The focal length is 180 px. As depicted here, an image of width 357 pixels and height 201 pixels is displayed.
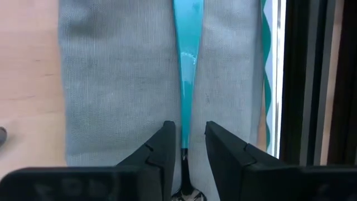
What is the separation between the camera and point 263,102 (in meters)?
0.135

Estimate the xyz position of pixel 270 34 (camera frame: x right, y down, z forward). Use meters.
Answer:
(0.063, -0.044, 0.123)

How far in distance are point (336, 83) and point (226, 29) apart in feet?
0.369

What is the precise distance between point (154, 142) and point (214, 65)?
0.068 m

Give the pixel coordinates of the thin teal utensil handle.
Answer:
[187, 34]

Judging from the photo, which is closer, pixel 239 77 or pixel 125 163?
pixel 125 163

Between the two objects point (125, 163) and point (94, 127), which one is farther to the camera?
point (94, 127)

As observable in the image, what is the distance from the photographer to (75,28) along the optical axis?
0.316ft

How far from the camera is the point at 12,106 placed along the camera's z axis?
10.0cm

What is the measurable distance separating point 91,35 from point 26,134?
0.068 metres

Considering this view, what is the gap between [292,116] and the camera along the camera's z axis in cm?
14.0

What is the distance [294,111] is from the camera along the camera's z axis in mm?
138

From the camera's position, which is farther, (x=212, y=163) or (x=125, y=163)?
(x=212, y=163)

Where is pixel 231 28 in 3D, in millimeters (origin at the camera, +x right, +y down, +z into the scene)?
(35, -47, 119)

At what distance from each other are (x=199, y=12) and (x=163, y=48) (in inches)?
1.17

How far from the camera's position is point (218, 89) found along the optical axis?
12.2cm

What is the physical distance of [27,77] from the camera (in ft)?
0.327

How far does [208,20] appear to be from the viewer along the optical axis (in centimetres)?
11.4

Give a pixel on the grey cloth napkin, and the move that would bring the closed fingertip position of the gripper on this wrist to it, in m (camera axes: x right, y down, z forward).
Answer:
(112, 73), offset (-0.048, -0.034, -0.004)
